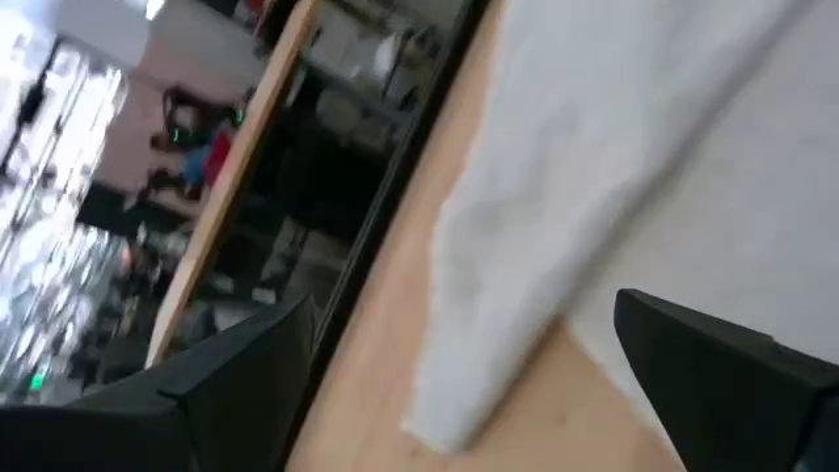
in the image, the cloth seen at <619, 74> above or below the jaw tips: above
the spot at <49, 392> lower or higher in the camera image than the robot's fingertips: lower
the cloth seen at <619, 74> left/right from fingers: 10.5 centimetres to the right
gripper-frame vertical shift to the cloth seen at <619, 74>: 6.3 centimetres up
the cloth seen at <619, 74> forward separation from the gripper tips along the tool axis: 17.0 centimetres
